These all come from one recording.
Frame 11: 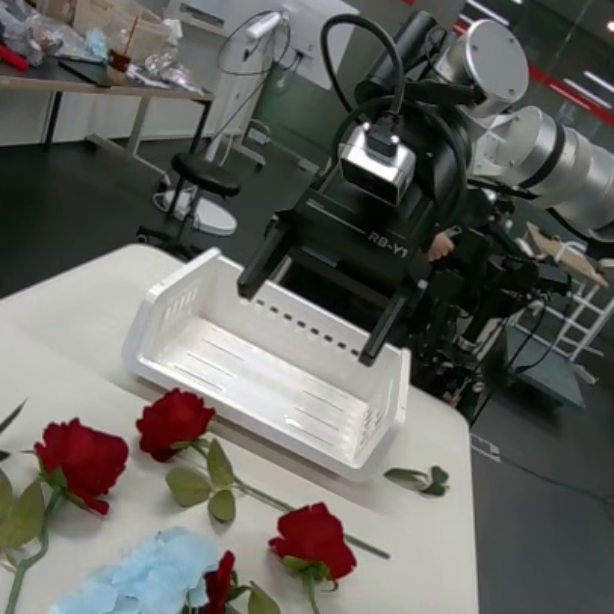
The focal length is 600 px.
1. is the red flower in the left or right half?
left
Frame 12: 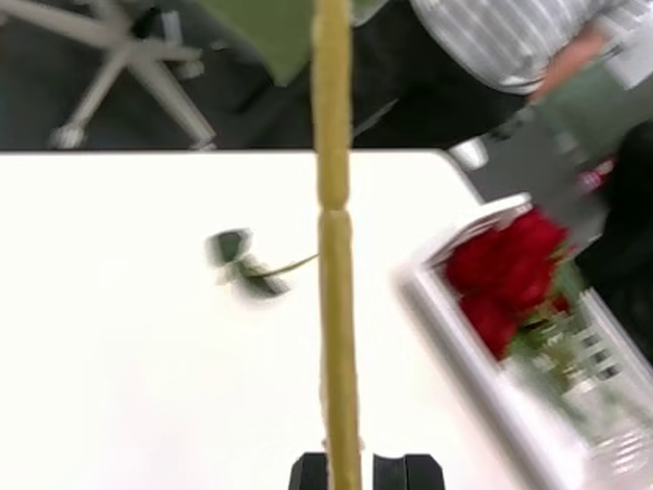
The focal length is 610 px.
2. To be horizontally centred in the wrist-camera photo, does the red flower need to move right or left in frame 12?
left
